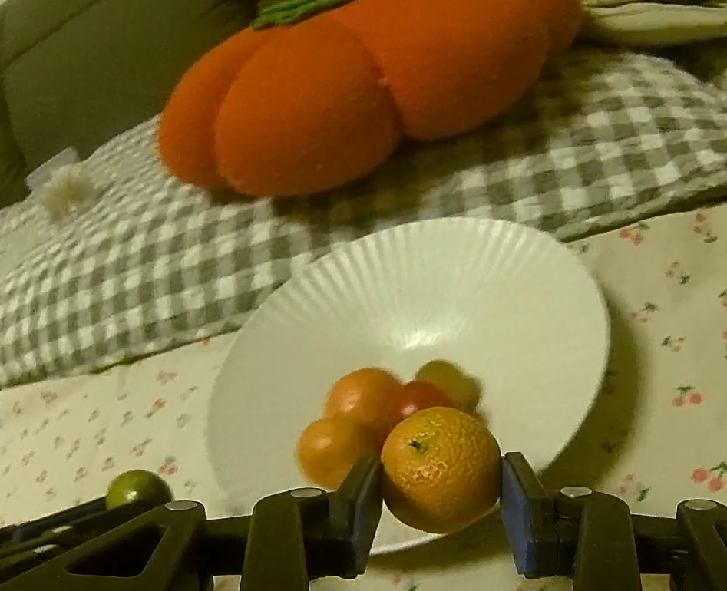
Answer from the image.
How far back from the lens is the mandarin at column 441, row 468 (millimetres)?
Close to 121 millimetres.

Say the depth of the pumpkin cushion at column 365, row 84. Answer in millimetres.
Looks like 337 millimetres.

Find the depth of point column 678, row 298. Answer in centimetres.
Maybe 27.6 centimetres.

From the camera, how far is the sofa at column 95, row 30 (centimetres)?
Somewhere near 85.6 centimetres.

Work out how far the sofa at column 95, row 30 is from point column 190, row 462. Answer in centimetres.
Best guess: 85.6 centimetres.

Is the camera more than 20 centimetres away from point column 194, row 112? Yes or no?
yes

